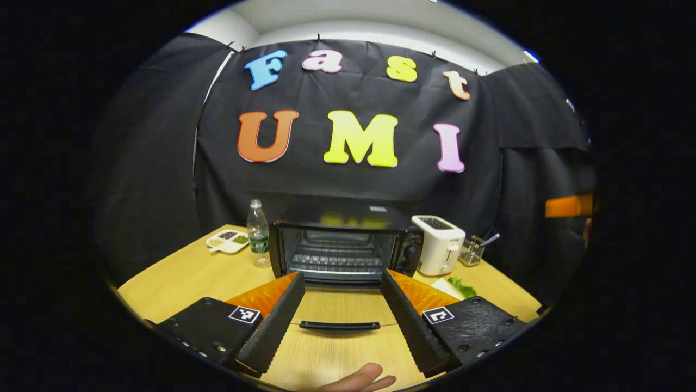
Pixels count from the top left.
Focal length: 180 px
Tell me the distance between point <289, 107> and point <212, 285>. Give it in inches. about 33.7 inches
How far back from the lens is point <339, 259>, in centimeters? about 44.9 centimeters
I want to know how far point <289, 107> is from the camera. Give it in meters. about 0.698 meters
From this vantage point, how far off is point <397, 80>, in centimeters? about 70.7 centimeters
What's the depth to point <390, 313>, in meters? about 0.292 meters
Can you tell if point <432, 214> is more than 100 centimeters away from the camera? no
